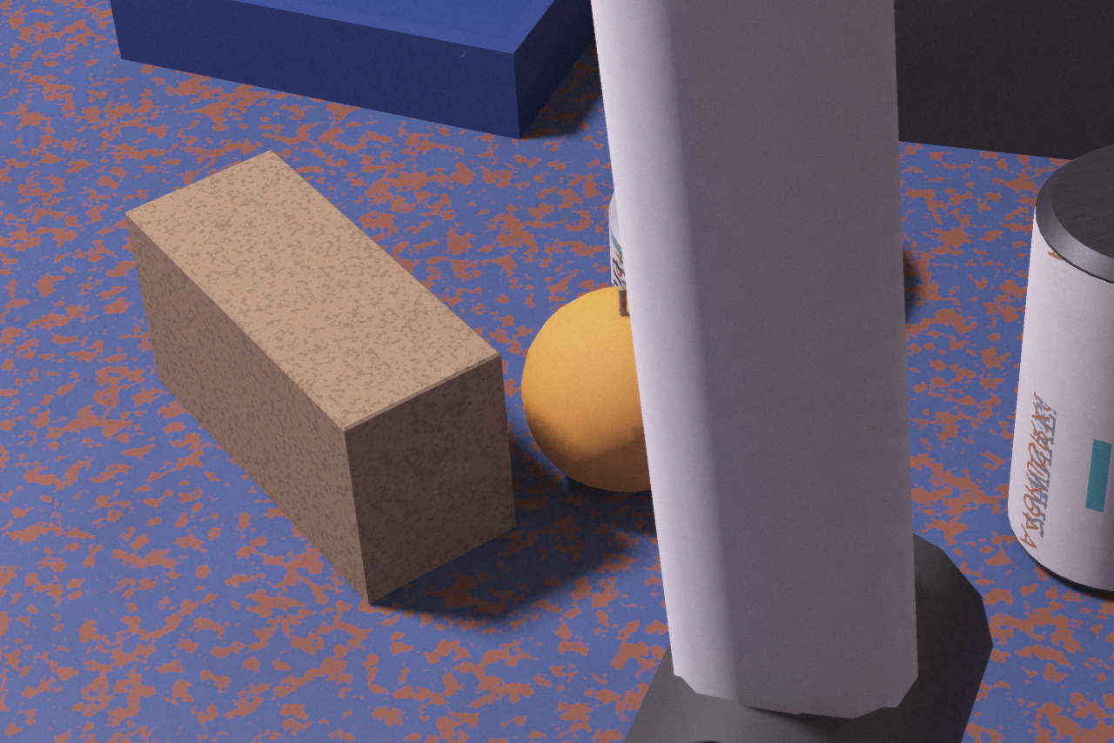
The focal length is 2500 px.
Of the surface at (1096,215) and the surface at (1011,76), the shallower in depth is the surface at (1096,215).
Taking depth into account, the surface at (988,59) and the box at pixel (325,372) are 29.4 cm apart.
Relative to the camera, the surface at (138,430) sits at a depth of 81.5 cm.
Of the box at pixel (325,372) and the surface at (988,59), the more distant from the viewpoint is the surface at (988,59).
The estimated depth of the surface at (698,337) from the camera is 47.6 cm.
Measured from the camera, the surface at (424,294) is 74.8 cm away.
